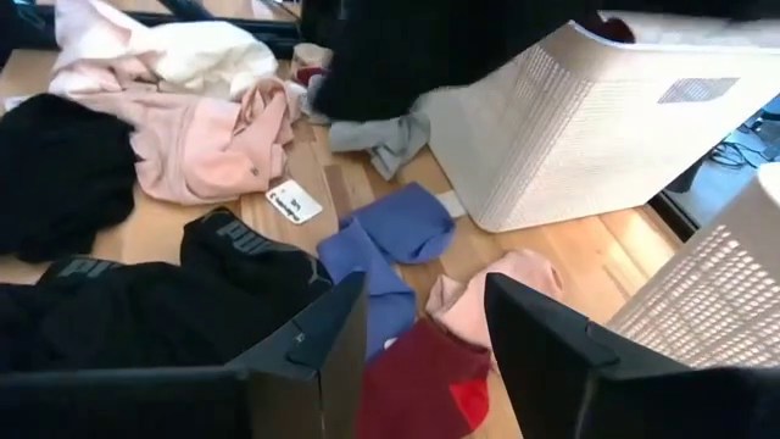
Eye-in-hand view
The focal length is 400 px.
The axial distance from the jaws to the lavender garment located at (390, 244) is 0.248 metres.
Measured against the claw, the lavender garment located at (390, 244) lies left.
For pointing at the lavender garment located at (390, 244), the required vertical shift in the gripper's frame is down.
